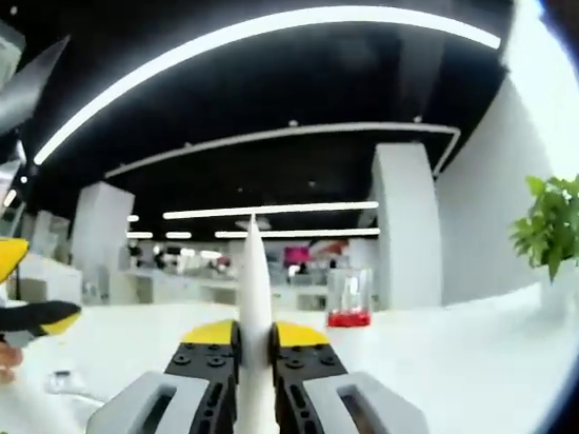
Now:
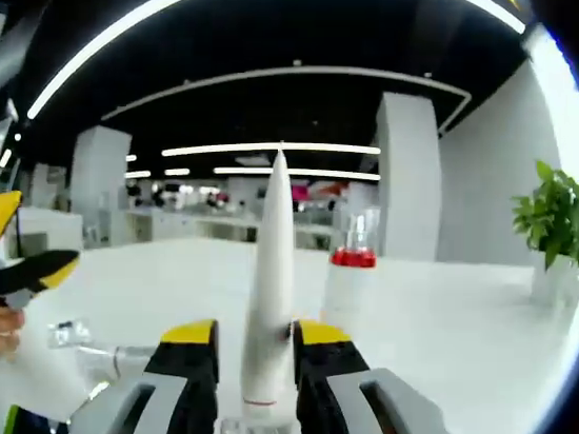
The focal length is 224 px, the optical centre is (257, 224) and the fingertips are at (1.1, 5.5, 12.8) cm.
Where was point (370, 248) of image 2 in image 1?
[364, 305]
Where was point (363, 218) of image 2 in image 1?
[356, 279]
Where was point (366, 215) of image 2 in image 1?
[360, 275]
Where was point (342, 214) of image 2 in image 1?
[336, 276]
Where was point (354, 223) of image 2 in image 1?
[347, 285]
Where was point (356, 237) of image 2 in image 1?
[349, 299]
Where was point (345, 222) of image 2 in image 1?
[339, 285]
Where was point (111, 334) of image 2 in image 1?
[108, 388]
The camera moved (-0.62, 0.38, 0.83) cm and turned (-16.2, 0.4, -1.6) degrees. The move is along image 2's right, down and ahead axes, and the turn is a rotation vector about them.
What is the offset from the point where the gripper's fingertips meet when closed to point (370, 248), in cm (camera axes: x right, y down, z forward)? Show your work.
In image 1: (364, 305)
Lens distortion: too large to triangulate
Depth: about 16.1 cm
Right of the camera: about 8.9 cm
Down from the camera: about 1.9 cm
Offset = (right, down, depth) - fingertips = (8.9, 1.9, 16.1) - (1.1, 5.5, 12.8) = (7.8, -3.6, 3.3) cm
Between the fingers? no
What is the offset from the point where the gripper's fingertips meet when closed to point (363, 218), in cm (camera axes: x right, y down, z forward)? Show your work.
In image 1: (356, 279)
Lens distortion: too large to triangulate
Depth: about 16.1 cm
Right of the camera: about 8.3 cm
Down from the camera: about -0.5 cm
Offset = (right, down, depth) - fingertips = (8.3, -0.5, 16.1) - (1.1, 5.5, 12.8) = (7.2, -6.0, 3.3) cm
Between the fingers? no
